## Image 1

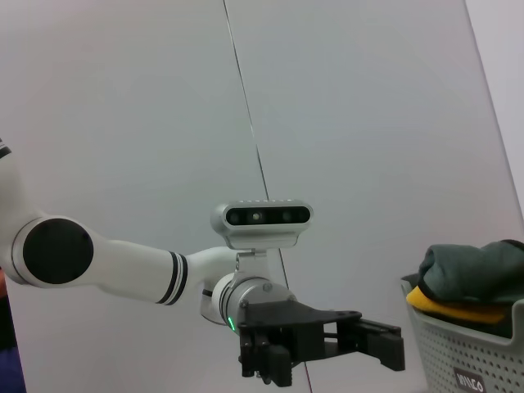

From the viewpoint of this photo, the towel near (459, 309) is 0.513m away.
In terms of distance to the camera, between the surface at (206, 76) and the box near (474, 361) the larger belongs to the surface at (206, 76).
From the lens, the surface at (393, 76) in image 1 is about 0.773m away.
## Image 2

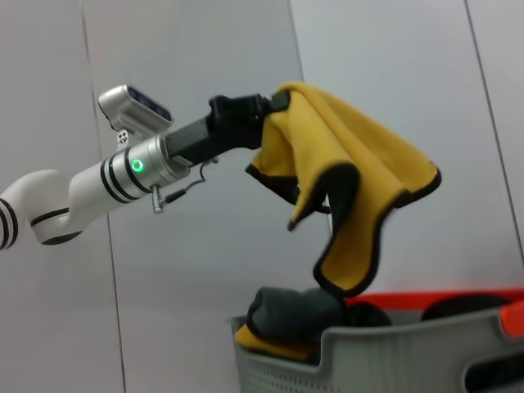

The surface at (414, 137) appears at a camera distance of 0.702m.
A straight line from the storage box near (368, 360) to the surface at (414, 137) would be 0.392m long.
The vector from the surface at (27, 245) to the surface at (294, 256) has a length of 0.410m.
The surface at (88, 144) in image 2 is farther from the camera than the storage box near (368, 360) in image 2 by 0.343m.
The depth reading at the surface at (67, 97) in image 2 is 0.742m.
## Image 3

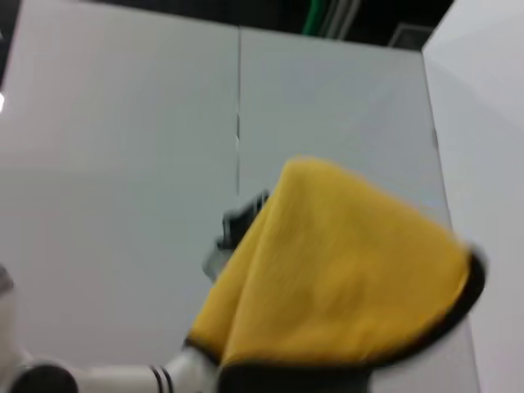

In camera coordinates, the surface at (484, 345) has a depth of 0.756m.
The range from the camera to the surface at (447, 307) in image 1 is 0.518m.
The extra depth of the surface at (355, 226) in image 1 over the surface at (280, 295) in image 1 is 0.295m.
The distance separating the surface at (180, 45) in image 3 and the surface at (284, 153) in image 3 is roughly 0.259m.
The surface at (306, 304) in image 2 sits 0.596m from the camera.
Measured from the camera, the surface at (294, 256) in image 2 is 0.848m away.
